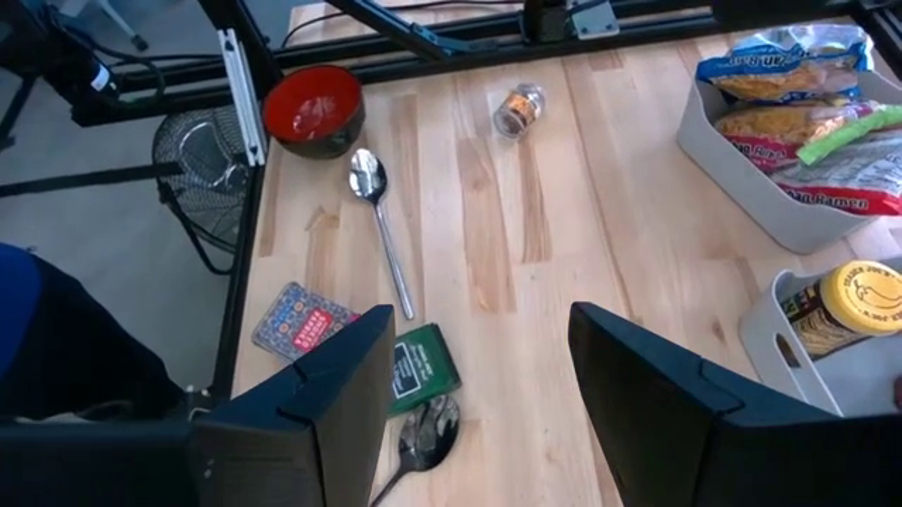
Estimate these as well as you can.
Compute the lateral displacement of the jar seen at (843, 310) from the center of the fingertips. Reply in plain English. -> Probably 0.243 m right.
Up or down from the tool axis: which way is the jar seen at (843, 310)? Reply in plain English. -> You'd move down.
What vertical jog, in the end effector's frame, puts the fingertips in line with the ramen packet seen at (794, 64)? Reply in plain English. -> I'd say 0.068 m up.
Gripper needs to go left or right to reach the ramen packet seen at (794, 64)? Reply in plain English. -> Right, judging by the image.
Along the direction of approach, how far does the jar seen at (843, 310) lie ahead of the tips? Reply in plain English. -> That'd be 0.165 m.
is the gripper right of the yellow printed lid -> No.
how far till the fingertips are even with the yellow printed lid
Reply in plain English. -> 0.173 m or so.
